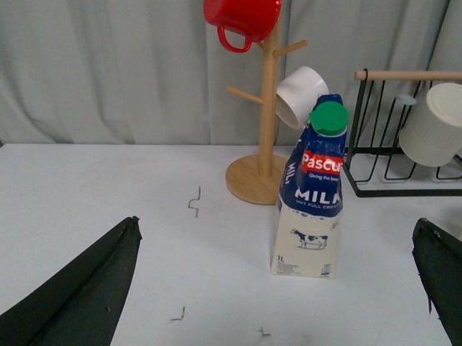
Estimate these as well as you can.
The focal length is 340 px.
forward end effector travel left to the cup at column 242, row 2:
0.31 metres.
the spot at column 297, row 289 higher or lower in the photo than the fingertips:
Lower.
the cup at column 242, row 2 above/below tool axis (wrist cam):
0.03 metres up.
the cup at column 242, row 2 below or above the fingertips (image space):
Above.
